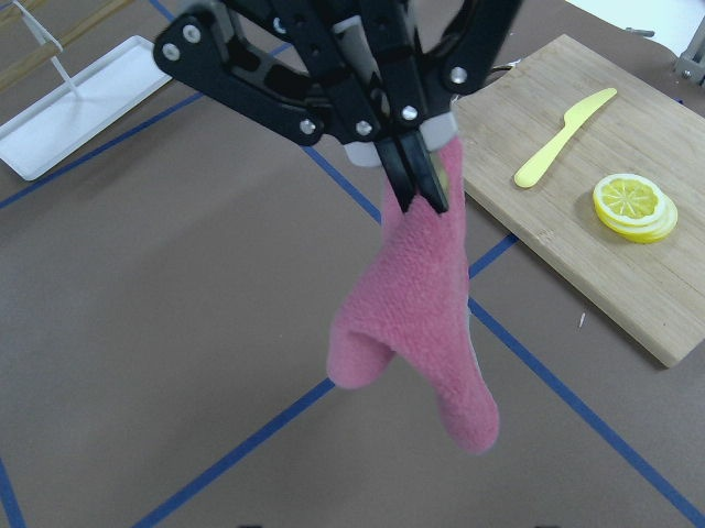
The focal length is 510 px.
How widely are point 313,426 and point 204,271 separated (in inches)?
7.48

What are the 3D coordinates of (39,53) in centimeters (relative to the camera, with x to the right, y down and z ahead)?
(-35.4, -23.6, 57.1)

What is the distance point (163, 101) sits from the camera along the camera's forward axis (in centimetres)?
63.4

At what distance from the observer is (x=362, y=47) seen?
0.156 meters

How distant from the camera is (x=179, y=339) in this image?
0.463 meters

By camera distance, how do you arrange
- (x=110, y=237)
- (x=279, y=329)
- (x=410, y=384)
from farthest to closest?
(x=110, y=237) → (x=279, y=329) → (x=410, y=384)

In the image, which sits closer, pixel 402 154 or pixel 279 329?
pixel 402 154

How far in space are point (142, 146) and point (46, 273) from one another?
17.9 centimetres

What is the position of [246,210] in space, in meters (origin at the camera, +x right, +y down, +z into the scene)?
(-0.112, -0.054, 0.532)

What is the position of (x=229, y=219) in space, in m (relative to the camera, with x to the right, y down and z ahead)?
(-0.129, -0.045, 0.528)

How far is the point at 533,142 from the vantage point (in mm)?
521

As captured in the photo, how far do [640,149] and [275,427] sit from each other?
17.17 inches

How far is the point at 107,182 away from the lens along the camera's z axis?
57.2cm

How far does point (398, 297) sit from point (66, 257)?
18.21 inches

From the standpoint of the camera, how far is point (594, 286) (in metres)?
0.435

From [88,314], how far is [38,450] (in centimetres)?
12.5

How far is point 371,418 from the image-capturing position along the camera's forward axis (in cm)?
40.9

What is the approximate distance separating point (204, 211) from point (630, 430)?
437 millimetres

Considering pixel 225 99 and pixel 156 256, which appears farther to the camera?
pixel 156 256

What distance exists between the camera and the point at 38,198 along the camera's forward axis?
1.870 ft

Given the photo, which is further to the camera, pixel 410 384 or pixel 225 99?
pixel 410 384

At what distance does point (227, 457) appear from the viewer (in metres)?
0.404

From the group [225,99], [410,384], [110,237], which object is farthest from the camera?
[110,237]
